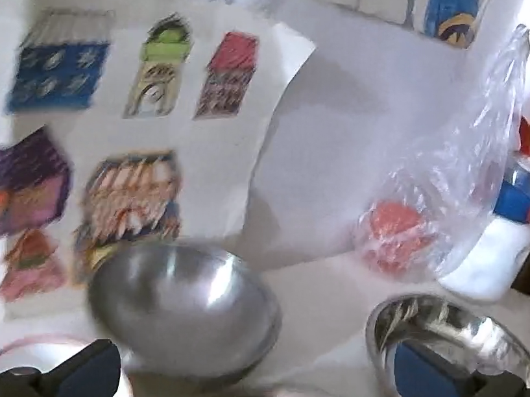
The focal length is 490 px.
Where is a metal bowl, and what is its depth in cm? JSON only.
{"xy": [189, 311], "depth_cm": 33.6}
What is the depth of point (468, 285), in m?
0.480
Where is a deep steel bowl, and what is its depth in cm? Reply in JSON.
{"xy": [470, 340], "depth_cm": 39.6}
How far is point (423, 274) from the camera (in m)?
0.482
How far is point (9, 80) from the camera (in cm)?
23.2
